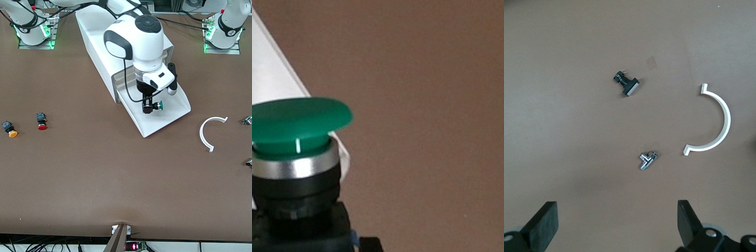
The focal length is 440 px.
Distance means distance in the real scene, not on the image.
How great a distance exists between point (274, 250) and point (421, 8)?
1.082 ft

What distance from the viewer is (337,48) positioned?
15.61 inches

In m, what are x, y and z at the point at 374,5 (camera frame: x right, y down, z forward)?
(-0.003, -0.112, 0.405)

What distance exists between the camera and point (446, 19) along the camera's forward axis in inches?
16.97

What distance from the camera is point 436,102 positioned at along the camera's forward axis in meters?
0.44

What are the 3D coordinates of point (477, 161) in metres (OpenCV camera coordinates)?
(0.099, 0.035, 0.458)

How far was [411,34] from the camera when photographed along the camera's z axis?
0.42 metres

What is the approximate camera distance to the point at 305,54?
387 millimetres

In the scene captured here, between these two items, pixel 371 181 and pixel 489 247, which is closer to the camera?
pixel 371 181

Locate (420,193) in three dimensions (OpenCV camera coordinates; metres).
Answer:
(0.040, 0.065, 0.440)

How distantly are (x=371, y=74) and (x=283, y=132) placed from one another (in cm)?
28.5

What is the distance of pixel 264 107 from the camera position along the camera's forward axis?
0.485 ft

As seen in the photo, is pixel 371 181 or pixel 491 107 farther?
pixel 491 107

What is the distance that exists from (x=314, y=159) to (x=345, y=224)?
0.088ft

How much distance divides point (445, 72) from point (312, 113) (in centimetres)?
31.3

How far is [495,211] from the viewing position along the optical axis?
471mm

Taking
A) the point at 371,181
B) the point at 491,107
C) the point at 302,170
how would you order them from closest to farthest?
the point at 302,170 < the point at 371,181 < the point at 491,107

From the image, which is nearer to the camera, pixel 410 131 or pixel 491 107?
pixel 410 131

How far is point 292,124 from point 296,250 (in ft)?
0.13

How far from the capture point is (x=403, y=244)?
17.28 inches

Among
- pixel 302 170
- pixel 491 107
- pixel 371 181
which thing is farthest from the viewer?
pixel 491 107

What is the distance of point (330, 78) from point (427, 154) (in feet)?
0.40

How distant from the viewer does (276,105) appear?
150mm
